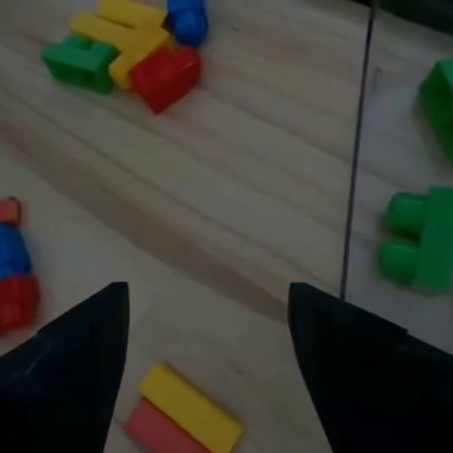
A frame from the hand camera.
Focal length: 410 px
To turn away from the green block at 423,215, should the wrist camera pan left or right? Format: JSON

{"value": "left"}

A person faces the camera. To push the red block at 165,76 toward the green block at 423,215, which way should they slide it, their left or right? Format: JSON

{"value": "left"}

